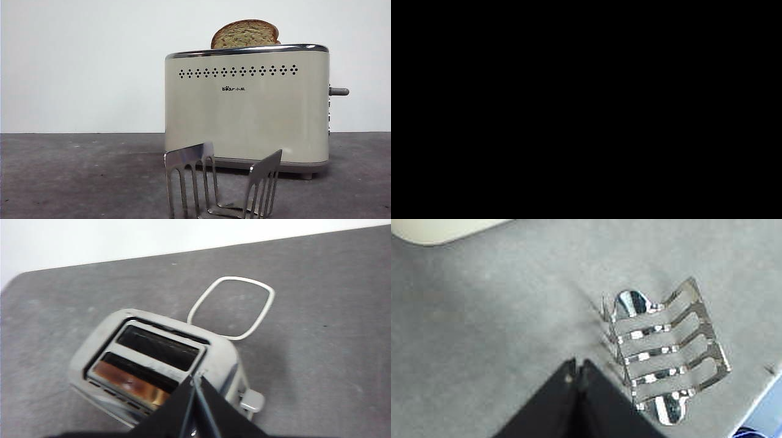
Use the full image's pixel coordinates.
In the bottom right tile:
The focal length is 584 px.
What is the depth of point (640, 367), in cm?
48.5
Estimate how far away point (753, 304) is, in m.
0.514
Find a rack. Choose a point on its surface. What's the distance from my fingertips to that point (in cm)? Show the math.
Where the fingertips would meet: at (582, 401), depth ~ 12.3 cm
Rack: at (665, 352), depth ~ 49.1 cm
Forward = object depth - fingertip depth = 49.1 - 12.3 = 36.8 cm
Right of the fingertips ~ 7.2 cm
Down from the fingertips ~ 4.7 cm
Distance = sqrt(forward**2 + right**2 + down**2) = sqrt(36.8**2 + 7.2**2 + 4.7**2) = 37.8 cm
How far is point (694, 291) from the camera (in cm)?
45.6
